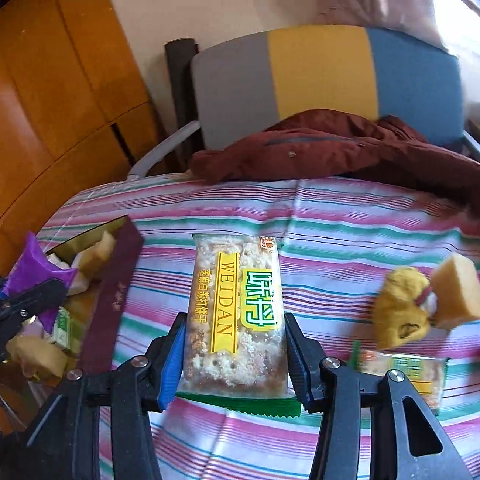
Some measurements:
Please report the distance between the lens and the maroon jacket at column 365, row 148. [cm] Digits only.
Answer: 28.7
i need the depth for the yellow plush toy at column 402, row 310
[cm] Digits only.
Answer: 15.0
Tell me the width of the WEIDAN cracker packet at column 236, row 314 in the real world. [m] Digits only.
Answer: 0.046
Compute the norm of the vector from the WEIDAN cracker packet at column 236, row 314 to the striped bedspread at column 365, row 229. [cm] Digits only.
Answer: 23.4
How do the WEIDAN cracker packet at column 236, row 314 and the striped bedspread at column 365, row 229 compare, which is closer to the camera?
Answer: WEIDAN cracker packet
